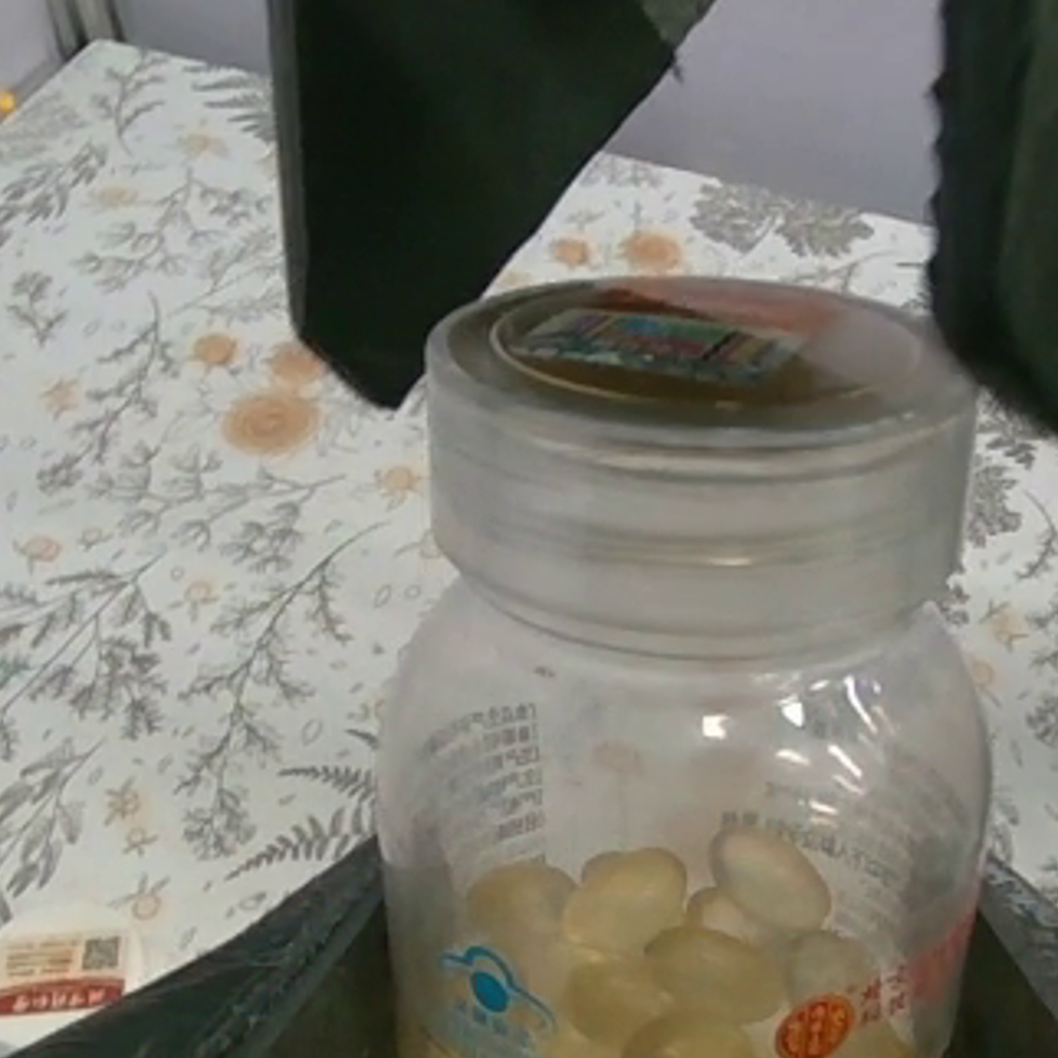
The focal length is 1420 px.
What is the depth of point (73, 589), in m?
0.54
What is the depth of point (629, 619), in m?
0.09
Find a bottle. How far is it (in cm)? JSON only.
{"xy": [681, 734], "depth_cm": 9.4}
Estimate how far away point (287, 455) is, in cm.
58.5
